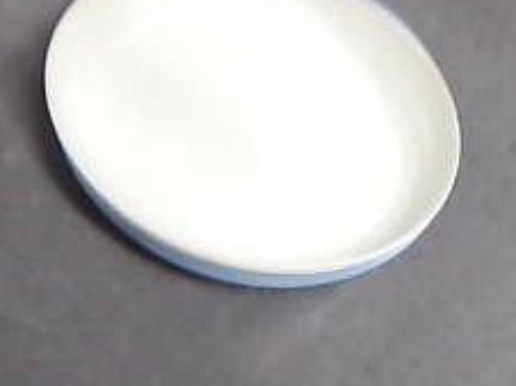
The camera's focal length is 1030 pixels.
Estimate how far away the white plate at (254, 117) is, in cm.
51.2
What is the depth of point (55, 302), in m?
0.46
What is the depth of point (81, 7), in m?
0.50
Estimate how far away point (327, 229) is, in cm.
49.9
